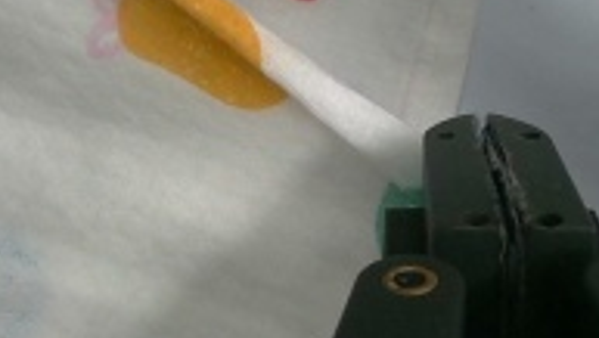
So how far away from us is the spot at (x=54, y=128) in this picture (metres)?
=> It's about 0.154 m away.
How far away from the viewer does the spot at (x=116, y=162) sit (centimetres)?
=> 15.7 cm, roughly.
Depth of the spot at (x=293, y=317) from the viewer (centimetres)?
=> That's 15.3 cm.
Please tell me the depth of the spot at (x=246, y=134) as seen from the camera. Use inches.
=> The depth is 6.7 in.
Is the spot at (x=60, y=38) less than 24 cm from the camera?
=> Yes.
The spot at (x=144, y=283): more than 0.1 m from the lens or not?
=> Yes.
